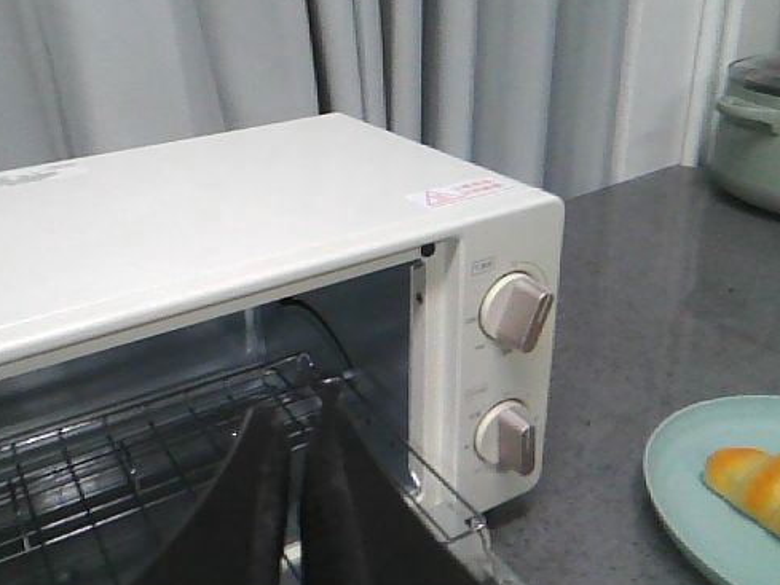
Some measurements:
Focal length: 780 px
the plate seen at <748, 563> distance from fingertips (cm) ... 40
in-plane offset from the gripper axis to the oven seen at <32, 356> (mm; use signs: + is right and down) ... -89, 61
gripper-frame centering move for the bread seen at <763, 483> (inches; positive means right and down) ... 10, 8
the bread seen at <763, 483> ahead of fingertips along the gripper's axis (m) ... 0.26
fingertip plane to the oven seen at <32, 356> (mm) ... 145
